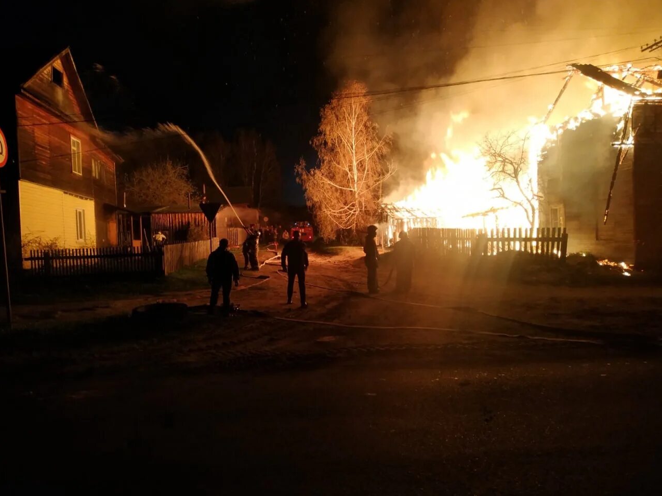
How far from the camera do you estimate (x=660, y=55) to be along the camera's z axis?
18604 millimetres

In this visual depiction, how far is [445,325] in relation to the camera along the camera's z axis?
8188 mm

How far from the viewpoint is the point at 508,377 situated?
5.47 m

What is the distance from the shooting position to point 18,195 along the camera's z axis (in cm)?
1599

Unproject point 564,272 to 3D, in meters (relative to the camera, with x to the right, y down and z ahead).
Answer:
(7.10, 0.74, 14.02)

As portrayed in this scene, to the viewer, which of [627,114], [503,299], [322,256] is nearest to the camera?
[503,299]

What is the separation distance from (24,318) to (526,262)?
45.6ft

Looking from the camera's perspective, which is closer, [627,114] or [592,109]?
[627,114]

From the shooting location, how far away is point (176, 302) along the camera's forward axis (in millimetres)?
8774

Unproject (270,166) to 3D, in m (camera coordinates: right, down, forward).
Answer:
(-8.24, -11.20, 63.34)

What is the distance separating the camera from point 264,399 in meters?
4.90

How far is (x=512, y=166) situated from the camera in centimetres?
2320

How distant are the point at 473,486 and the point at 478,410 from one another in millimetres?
1435

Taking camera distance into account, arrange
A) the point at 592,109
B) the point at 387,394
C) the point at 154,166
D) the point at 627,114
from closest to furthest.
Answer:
the point at 387,394 < the point at 627,114 < the point at 592,109 < the point at 154,166

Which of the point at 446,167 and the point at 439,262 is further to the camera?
the point at 446,167

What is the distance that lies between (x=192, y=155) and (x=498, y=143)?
4647cm

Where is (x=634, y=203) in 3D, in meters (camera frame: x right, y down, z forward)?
(9.91, -1.44, 15.05)

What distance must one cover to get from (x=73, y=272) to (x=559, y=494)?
14528 mm

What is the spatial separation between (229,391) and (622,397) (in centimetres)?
417

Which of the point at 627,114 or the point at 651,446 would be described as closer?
the point at 651,446

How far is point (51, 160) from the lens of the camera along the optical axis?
722 inches

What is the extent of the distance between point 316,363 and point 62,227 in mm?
17438

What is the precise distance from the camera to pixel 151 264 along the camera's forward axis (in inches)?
574
